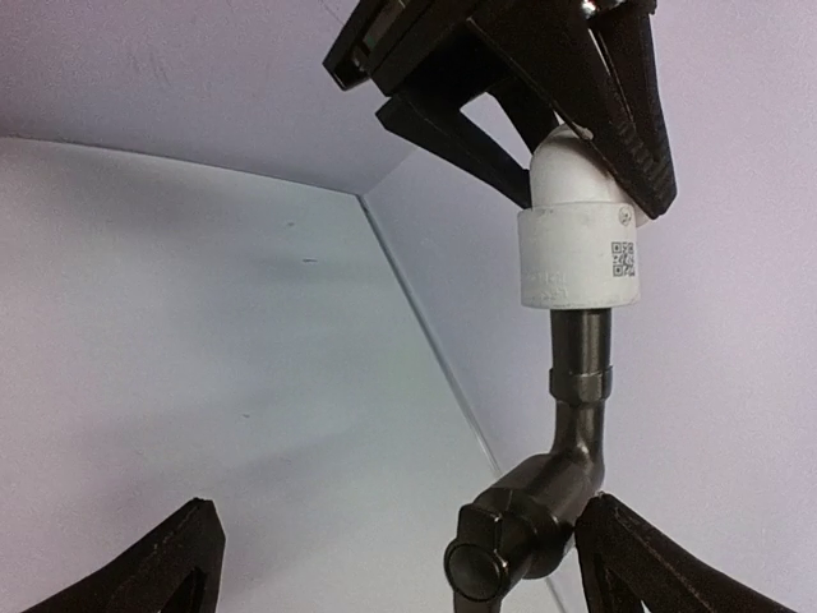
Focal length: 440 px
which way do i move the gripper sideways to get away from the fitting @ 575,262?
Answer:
left
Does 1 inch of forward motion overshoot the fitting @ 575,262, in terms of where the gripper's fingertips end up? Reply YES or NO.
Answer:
NO
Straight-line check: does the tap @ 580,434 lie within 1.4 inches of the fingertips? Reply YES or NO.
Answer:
NO
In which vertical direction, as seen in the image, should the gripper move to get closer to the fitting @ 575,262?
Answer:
up
